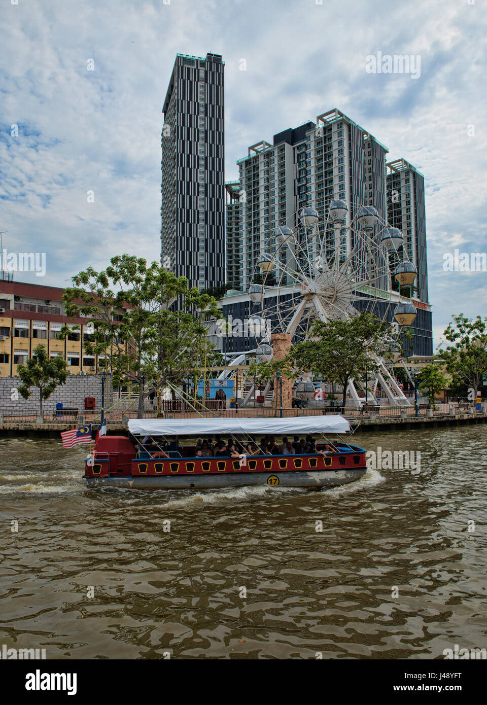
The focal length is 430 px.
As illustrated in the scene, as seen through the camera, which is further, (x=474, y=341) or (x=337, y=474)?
(x=474, y=341)

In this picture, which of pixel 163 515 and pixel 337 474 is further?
pixel 337 474

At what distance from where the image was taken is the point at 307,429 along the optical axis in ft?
56.2

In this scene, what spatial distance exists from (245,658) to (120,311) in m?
60.1

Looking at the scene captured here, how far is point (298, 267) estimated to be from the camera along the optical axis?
138 feet

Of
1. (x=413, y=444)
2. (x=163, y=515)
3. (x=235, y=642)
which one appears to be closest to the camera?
(x=235, y=642)

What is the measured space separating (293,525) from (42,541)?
673 cm

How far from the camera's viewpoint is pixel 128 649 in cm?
667

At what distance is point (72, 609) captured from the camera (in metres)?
7.80

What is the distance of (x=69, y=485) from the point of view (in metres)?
16.2

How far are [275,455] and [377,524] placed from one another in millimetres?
5260

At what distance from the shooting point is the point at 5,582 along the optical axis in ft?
29.0

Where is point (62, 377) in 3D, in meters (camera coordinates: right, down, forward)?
(-14.11, 1.96, 33.31)

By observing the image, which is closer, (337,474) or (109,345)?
(337,474)

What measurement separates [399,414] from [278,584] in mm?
31840

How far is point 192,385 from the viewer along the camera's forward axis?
58.4 metres

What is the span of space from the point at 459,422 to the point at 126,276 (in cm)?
3178

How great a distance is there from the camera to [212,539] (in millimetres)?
11109

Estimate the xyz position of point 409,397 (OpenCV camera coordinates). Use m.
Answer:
(20.42, 5.60, 52.62)

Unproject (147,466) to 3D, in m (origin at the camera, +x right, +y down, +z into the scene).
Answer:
(-3.59, 4.28, 16.03)

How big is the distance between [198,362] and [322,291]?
14.2 m

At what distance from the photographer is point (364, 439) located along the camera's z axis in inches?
1187

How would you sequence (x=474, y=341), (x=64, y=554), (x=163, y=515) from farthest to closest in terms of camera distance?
(x=474, y=341) → (x=163, y=515) → (x=64, y=554)
